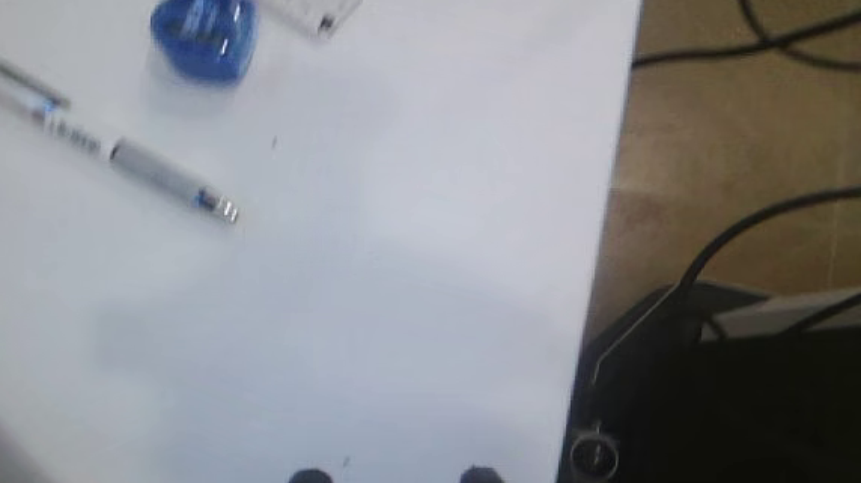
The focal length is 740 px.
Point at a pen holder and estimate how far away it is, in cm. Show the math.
Position in the image: (203, 32)
Edge pixels: (154, 38), (253, 38)
Apparent span = 253 - 154 = 99 px
Real span ≈ 3.9 cm
Depth = focal length × real span / apparent span = 740 × 3.9 / 99 = 29.2 cm
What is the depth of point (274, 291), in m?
0.28
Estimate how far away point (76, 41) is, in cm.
31.8
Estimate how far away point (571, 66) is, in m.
0.30
